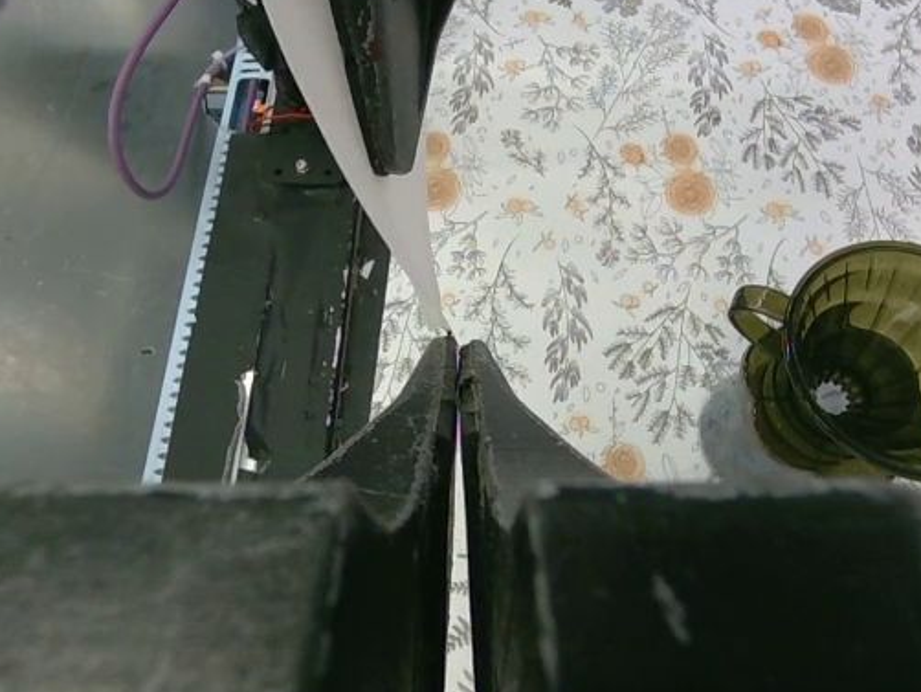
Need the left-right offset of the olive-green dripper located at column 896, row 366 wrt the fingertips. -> right 0.215 m
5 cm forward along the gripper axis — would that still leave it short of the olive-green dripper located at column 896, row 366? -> yes
